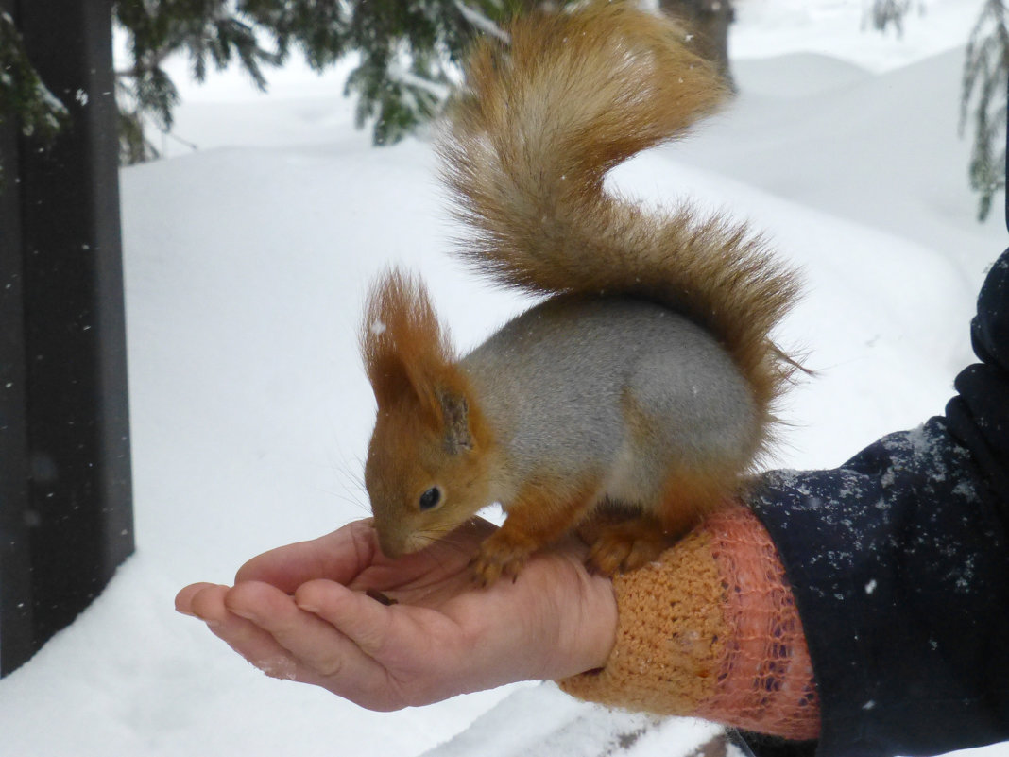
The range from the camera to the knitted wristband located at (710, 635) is 51.8 cm.
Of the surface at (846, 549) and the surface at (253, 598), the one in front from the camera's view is the surface at (253, 598).
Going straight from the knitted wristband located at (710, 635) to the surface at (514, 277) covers 15.5 cm.
